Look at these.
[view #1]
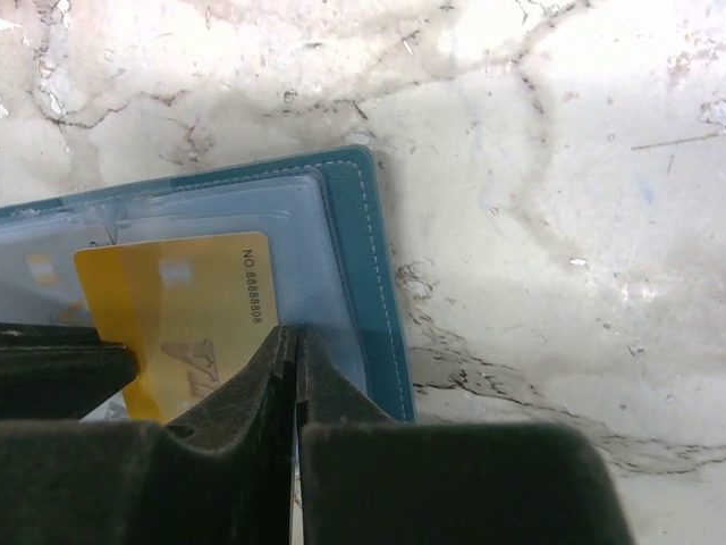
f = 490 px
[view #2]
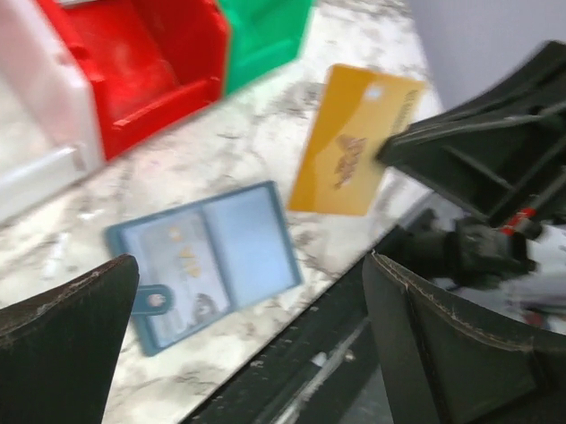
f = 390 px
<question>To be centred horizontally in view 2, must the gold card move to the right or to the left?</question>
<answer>left</answer>
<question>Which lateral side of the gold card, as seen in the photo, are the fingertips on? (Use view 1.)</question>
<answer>right</answer>
